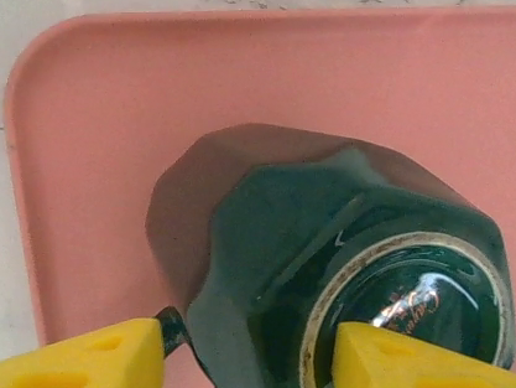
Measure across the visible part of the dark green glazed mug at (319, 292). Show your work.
Physical size ≈ 7.5 cm
Edge pixels: (173, 299), (509, 283)
Size in the image = √((509 − 173)² + (299 − 283)²) = 336 px
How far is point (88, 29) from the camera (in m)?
0.17
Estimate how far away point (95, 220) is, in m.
0.18
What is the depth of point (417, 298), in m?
0.10
